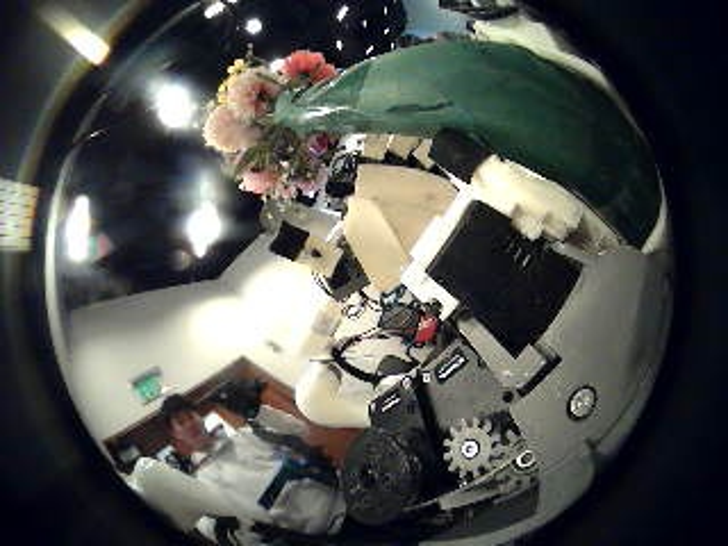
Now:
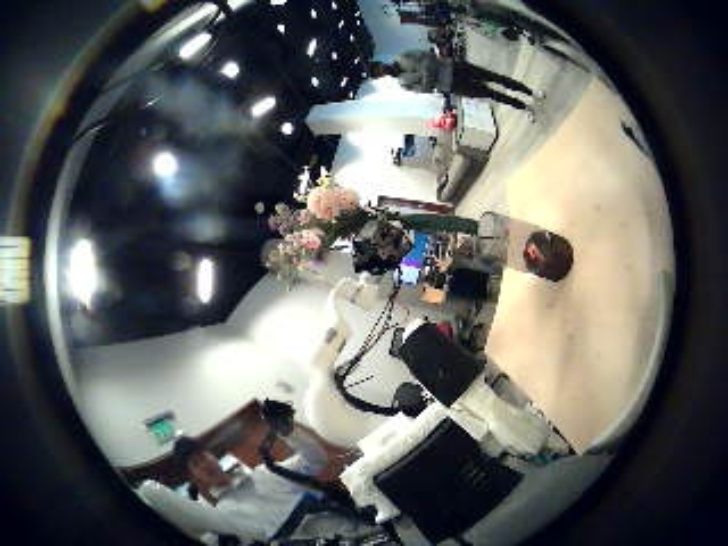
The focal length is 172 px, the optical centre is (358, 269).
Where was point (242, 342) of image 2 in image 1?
[234, 299]
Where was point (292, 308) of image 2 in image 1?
[286, 269]
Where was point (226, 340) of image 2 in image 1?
[219, 296]
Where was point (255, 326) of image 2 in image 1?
[248, 285]
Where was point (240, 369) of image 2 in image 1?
[229, 327]
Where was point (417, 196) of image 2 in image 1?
hidden
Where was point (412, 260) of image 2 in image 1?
hidden
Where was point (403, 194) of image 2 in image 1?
hidden
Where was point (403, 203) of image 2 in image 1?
hidden
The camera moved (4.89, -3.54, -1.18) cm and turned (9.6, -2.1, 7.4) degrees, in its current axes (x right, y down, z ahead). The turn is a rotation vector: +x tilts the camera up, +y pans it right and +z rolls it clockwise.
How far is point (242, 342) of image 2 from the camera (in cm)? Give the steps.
Match in image 1: (234, 299)
Lens distortion: too large to triangulate
Depth ≈ 189.7 cm
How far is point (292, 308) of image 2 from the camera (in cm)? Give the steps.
Match in image 1: (286, 269)
Lens distortion: small
Without the rotation = (286, 269) rotated by (-9.6, 2.1, -7.4) degrees = (295, 307)
Disparity in x = 295 - 292 = 3 px, too small to triangulate
Depth ≈ 249.7 cm
